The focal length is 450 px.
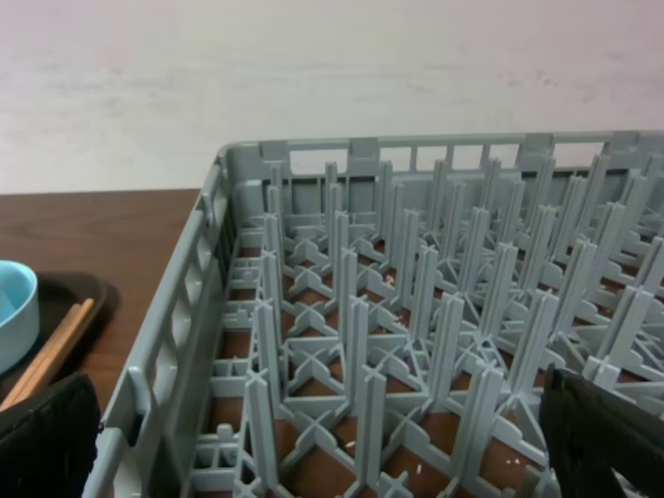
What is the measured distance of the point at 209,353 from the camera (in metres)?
0.303

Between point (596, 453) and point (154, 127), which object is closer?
point (596, 453)

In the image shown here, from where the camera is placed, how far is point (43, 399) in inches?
3.12

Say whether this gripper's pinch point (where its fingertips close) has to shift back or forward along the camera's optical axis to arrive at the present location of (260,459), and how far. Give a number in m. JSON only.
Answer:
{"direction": "forward", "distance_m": 0.135}

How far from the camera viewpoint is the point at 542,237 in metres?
0.369

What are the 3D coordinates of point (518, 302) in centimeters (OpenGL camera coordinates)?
(15.1, -4.4, -37.4)

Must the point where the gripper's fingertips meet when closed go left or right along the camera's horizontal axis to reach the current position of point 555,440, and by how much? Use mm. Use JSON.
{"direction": "right", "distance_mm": 46}

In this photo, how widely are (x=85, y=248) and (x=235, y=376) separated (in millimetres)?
277

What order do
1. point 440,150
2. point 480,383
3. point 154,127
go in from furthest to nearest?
point 154,127
point 440,150
point 480,383

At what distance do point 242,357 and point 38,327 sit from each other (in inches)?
6.62

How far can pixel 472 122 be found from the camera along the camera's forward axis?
1.877 feet

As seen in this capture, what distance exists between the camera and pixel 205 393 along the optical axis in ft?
0.921

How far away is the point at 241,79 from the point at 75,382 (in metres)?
0.504

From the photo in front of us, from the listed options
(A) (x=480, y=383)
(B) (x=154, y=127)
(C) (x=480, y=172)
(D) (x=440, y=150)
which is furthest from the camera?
(B) (x=154, y=127)

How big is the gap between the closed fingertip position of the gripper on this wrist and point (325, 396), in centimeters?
21.2

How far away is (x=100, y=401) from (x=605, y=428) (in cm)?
31.4

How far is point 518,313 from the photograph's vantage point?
0.359m

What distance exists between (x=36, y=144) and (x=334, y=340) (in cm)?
49.3

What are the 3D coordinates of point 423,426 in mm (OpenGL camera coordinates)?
(57, -110, -281)

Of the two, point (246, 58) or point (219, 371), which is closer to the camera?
point (219, 371)

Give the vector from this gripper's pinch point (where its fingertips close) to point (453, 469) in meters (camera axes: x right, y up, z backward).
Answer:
(0.072, -0.088, -0.157)

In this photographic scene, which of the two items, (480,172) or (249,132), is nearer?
(480,172)

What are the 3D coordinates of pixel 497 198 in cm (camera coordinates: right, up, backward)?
(16.9, 5.2, -46.8)

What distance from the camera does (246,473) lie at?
0.248 meters

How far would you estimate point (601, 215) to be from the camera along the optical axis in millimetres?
490

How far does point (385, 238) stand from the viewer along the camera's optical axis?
0.474 metres

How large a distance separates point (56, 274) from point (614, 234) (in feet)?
1.675
